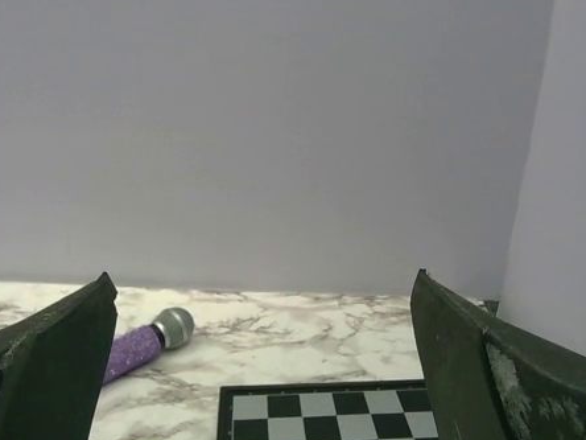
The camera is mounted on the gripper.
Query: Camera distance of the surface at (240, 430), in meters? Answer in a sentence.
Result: The camera sees the surface at (240, 430) at a depth of 0.515 m.
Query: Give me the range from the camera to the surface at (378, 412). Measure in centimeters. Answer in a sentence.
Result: The camera sees the surface at (378, 412) at a depth of 54.1 cm.
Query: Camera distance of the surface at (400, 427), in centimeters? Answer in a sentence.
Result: The distance from the camera to the surface at (400, 427) is 52.2 cm.
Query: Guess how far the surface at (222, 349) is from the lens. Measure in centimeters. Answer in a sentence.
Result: The surface at (222, 349) appears at a camera distance of 67.2 cm.
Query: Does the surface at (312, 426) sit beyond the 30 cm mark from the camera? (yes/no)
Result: yes
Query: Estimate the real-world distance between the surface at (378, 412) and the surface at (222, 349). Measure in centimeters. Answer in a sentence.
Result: Taking depth into account, the surface at (378, 412) and the surface at (222, 349) are 22.6 cm apart.
